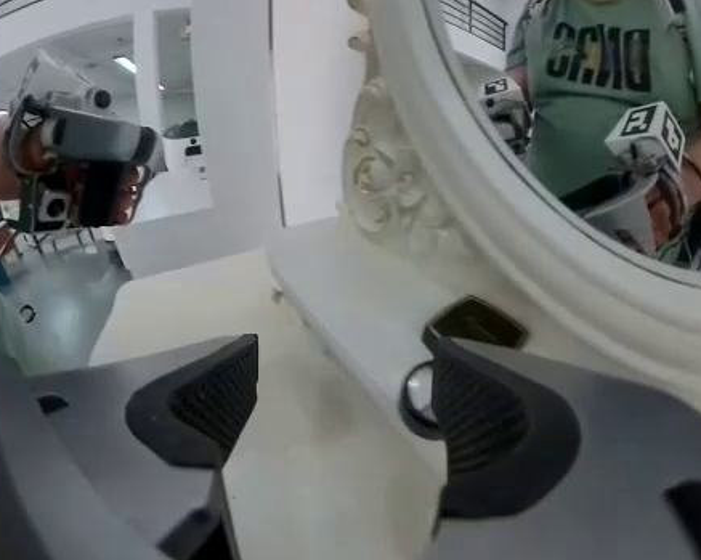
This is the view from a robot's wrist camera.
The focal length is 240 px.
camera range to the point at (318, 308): 0.230 m
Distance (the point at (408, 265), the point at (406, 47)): 0.227 m
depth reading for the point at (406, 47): 0.145 m
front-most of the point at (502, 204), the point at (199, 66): the point at (502, 204)
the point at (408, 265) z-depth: 0.282 m
